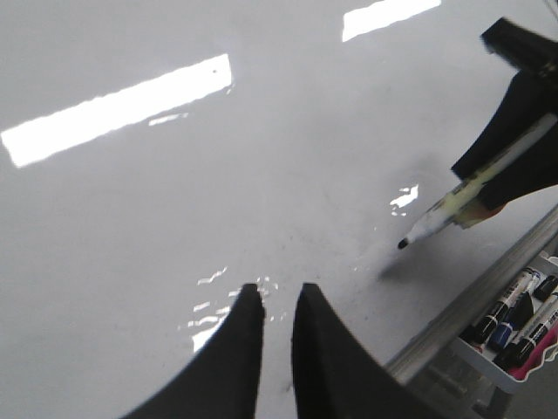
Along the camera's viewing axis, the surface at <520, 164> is 9.6 inches out.
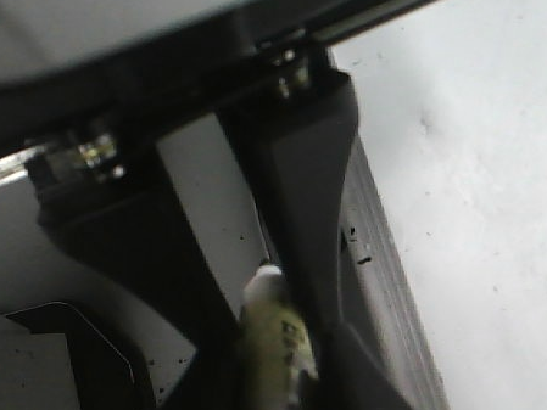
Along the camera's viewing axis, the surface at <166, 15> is 2.3 inches out.
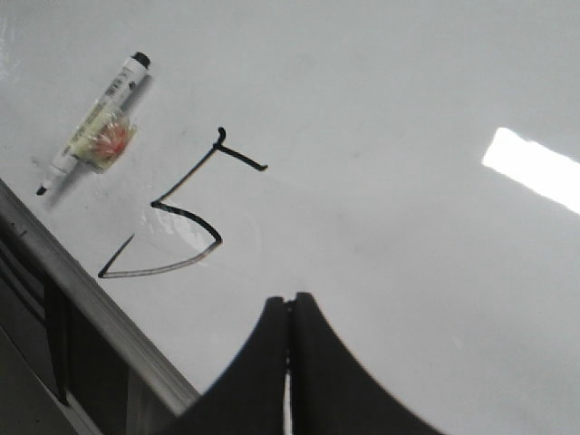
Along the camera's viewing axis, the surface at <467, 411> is 9.1 inches out.
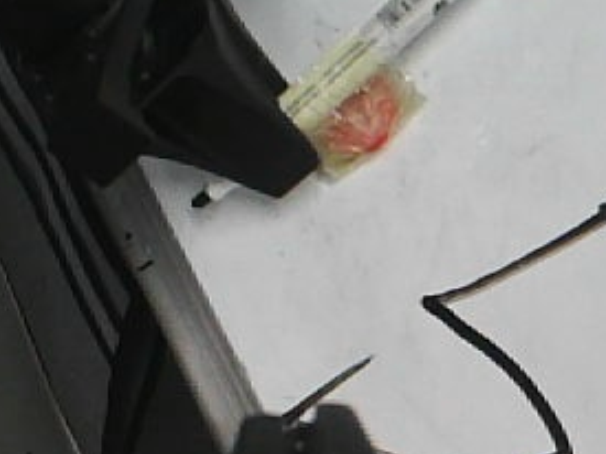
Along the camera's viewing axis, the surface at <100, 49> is 11.6 inches out.
